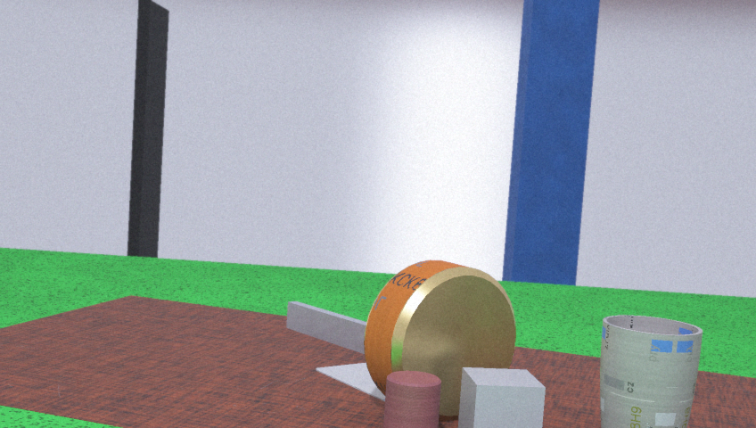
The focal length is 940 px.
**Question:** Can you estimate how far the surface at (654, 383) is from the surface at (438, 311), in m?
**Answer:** 0.119 m.

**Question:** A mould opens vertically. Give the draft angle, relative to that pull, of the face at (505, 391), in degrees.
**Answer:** 0 degrees.

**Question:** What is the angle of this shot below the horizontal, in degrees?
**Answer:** 5 degrees.

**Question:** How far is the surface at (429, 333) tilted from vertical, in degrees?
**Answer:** 0 degrees.

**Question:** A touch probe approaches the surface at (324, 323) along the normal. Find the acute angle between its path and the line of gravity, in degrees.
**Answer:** 90 degrees.

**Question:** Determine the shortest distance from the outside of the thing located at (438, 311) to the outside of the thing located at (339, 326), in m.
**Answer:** 0.104 m.

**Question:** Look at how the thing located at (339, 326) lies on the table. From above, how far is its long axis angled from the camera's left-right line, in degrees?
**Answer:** 49 degrees.

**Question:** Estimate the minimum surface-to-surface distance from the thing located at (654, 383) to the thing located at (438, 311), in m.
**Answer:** 0.072 m.

